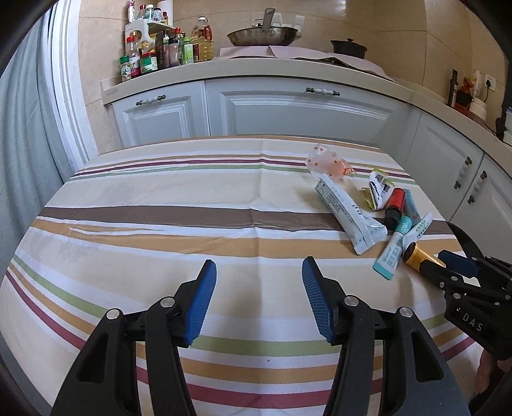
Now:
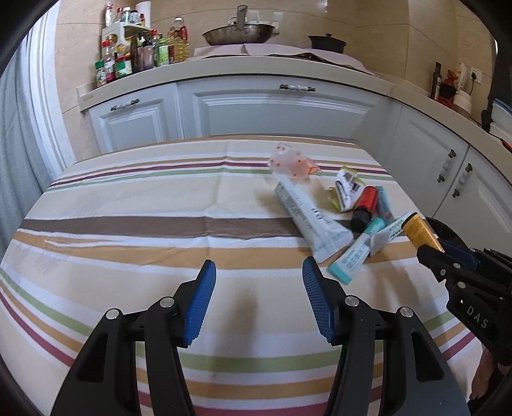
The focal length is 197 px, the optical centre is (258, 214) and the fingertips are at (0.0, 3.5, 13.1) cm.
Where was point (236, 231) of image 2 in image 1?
[281, 224]
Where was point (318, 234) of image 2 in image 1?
[359, 228]
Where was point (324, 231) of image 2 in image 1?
[363, 225]
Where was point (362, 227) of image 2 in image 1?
[394, 224]
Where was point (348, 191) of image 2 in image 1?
[380, 191]
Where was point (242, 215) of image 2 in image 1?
[286, 209]
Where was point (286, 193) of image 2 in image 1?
[327, 190]
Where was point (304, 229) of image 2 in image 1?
[345, 224]
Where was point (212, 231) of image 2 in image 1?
[258, 223]
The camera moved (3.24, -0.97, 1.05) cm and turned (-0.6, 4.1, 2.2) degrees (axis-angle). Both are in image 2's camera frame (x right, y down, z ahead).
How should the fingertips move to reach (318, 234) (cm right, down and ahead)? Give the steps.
Same point in image 1: (359, 228)
Lens distortion: too large to triangulate
Depth by eye ~ 17.1 cm
Right of the camera ~ 5.4 cm
Down from the camera ~ 1.7 cm
Offset = (right, down, depth) - fingertips = (5.4, 1.7, 17.1) - (0.0, 3.5, 13.1) = (5.4, -1.8, 4.0) cm
If I closed now, would that point be between the fingertips? no
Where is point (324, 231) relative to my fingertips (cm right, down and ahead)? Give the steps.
Same point in image 1: (363, 225)
Lens distortion: too large to triangulate
Depth by eye ~ 17.0 cm
Right of the camera ~ 5.9 cm
Down from the camera ~ 1.5 cm
Offset = (right, down, depth) - fingertips = (5.9, 1.5, 17.0) - (0.0, 3.5, 13.1) = (5.9, -2.0, 3.9) cm
If I closed now, would that point be between the fingertips? no
